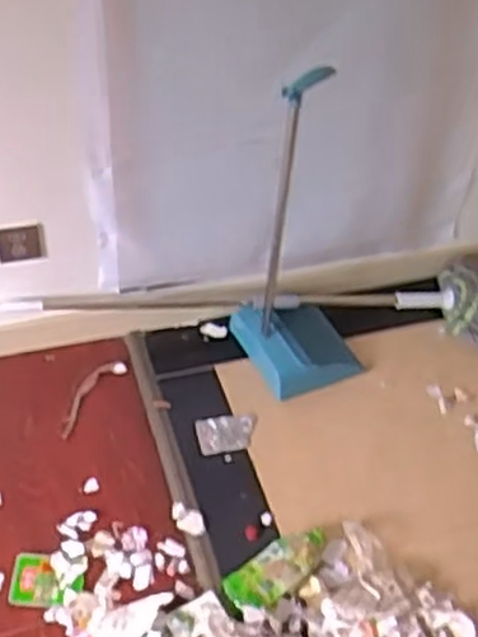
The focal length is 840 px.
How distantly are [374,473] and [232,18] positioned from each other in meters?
0.900

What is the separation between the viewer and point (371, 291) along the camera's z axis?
192.8cm

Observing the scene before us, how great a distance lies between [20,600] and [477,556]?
2.717ft

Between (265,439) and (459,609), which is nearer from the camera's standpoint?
(459,609)

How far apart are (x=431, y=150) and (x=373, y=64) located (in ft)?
1.122

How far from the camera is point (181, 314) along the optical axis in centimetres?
187.4

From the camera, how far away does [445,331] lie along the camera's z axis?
1.905m

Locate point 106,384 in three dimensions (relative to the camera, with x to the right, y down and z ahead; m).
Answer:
(-0.284, 0.142, 1.805)

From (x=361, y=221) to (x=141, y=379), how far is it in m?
0.589

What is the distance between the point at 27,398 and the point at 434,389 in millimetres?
862

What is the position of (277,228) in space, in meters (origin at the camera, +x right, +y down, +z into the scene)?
(0.078, -0.181, 1.689)

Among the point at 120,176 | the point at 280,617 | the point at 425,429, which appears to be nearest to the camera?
the point at 280,617

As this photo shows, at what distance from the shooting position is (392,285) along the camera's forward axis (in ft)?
6.649

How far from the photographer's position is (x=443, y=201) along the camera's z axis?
1.903 meters

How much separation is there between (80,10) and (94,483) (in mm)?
863

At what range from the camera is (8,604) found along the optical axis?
1.478 meters

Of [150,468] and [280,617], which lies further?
[150,468]

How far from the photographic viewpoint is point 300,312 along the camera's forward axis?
1.834 metres

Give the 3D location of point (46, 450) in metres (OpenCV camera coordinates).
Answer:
(-0.385, 0.264, 1.686)

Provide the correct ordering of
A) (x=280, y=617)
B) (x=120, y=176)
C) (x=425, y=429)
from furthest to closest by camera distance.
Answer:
(x=425, y=429)
(x=120, y=176)
(x=280, y=617)

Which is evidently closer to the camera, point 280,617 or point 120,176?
point 280,617

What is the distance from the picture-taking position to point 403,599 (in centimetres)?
148.2

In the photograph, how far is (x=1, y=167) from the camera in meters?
1.591
